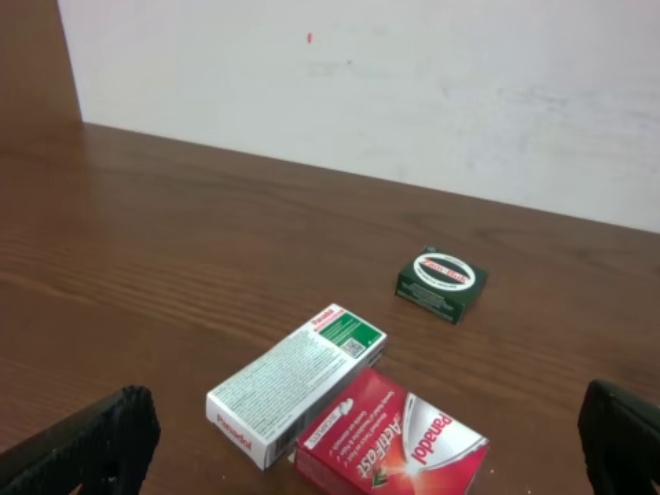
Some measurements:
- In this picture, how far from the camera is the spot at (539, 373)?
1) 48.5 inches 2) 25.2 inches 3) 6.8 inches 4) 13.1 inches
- 4
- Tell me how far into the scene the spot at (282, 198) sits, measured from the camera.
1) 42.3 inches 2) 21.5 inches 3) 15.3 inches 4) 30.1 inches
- 2
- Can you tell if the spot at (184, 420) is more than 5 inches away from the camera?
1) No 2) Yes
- 2
